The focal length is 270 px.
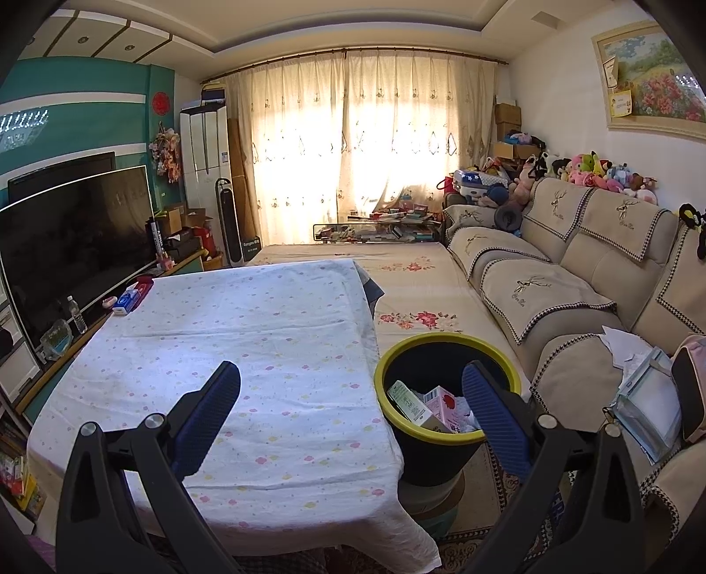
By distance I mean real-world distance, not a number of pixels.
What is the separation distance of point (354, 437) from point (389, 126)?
292.8 centimetres

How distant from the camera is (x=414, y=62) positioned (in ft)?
6.83

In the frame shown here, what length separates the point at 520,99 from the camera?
6.345 feet

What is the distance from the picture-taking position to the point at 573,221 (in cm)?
124.9

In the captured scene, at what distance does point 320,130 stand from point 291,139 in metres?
0.34

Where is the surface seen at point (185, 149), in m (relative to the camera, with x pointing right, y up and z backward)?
(-1.658, 1.400, -2.093)

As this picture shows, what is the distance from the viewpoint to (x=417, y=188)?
2758mm

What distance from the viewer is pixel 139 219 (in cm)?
167.3

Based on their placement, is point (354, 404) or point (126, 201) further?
point (126, 201)

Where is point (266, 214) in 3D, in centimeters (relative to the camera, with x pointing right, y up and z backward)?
(-96.7, 85.8, -296.8)

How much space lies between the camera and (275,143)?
8.617 feet

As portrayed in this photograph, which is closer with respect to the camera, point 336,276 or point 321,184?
point 336,276

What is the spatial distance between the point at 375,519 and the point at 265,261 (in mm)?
2394

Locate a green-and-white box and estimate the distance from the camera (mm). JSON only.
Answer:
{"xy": [408, 403], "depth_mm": 366}

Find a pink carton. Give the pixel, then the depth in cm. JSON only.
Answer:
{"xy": [443, 408], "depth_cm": 40.2}

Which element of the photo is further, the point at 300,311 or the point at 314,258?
the point at 314,258

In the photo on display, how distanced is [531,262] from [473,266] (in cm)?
40.3

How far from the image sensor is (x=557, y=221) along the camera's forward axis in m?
1.40

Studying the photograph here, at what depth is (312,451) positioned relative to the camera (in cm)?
24.0

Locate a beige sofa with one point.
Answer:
(573,273)
